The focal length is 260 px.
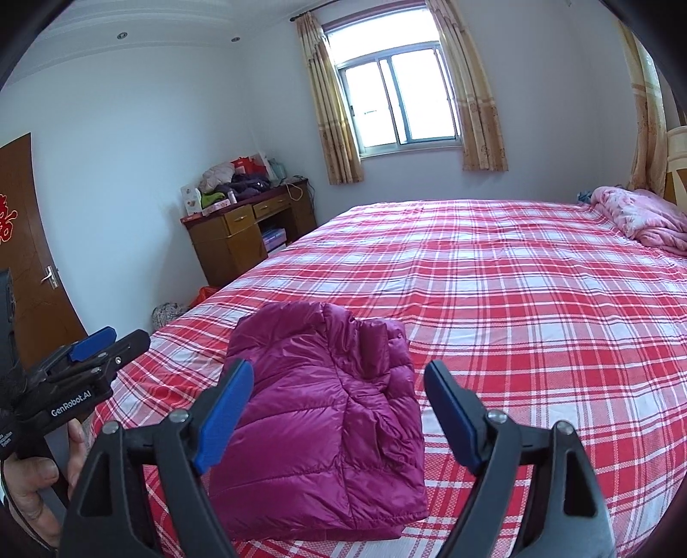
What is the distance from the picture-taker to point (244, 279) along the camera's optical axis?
0.838 m

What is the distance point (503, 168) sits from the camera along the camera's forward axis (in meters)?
1.564

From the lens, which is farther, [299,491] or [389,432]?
[389,432]

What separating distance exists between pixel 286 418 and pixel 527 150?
2.309m

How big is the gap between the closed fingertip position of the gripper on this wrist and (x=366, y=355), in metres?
0.179

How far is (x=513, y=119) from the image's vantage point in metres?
1.353

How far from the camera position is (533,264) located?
0.507 meters

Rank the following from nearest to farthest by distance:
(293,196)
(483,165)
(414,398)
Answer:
(414,398)
(483,165)
(293,196)

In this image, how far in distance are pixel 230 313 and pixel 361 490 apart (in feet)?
1.795

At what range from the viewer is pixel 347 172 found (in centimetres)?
221.3

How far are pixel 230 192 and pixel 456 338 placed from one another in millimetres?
1975

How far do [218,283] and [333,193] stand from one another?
1393 millimetres

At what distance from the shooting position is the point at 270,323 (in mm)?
354

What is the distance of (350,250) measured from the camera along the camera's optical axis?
0.856 m

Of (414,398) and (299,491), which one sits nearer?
(299,491)

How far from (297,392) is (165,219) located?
2208 mm

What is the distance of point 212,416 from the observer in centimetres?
8.2

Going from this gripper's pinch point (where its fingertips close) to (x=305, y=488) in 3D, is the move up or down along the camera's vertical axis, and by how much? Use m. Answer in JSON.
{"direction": "down", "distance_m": 0.115}

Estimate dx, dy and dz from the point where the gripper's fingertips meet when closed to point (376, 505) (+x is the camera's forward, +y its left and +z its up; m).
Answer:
(0.023, -0.031, -0.127)

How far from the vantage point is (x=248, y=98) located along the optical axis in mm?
2281

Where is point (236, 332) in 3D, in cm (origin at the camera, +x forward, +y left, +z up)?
(36.6, 14.4, -5.7)

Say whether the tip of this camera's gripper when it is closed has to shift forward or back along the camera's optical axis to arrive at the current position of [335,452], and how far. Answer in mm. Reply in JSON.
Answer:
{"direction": "forward", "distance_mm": 66}

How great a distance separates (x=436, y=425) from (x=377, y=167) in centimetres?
230.8

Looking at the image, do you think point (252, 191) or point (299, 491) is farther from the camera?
point (252, 191)

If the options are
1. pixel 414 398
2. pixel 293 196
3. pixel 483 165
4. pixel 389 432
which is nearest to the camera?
pixel 389 432

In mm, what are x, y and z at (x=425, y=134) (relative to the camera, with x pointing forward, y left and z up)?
(1897, -793, 1372)

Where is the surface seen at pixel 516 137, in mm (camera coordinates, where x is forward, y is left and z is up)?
(1418, -1419, 1206)
